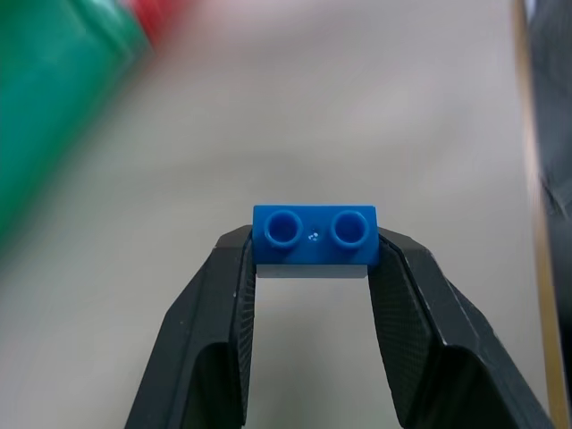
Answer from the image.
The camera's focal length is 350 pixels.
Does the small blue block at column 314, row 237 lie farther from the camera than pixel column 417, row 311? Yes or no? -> Yes
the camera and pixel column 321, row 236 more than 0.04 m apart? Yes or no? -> Yes
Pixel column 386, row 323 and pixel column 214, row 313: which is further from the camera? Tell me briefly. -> Pixel column 386, row 323 is the farther one.
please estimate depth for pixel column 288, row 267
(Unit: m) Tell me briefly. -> Approximately 0.090 m.
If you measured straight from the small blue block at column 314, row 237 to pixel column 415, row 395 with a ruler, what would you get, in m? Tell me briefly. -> Around 0.040 m.
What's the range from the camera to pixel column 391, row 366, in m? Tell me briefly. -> It's 0.079 m away.
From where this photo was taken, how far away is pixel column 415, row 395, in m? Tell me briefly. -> About 0.066 m from the camera.
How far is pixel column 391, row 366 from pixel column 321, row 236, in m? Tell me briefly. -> My estimate is 0.034 m.
